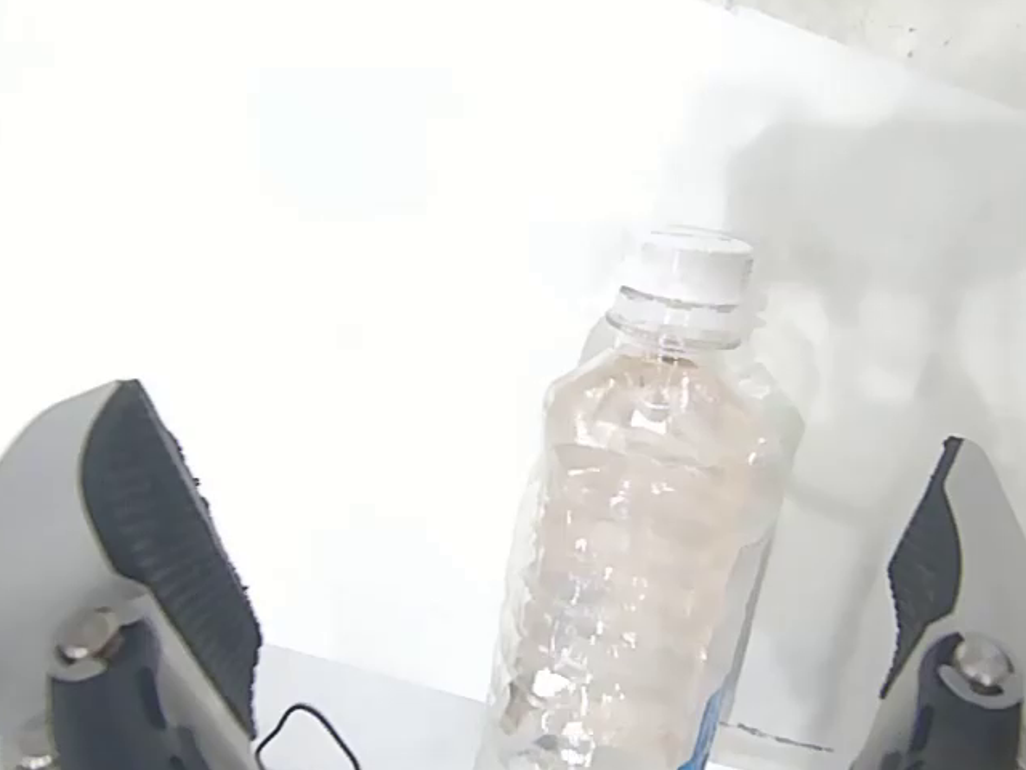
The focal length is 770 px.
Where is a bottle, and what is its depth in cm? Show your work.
Pixel: (669, 438)
Edges: (518, 533), (753, 593)
Size in pixels = √((753 - 518)² + (593 - 533)²) = 243 px
Real size ≈ 6.0 cm
Depth = focal length × real size / size in pixels = 770 × 6.0 / 243 = 19.0 cm
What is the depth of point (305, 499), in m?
0.263
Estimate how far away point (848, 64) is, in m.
0.179
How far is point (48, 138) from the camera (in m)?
0.237
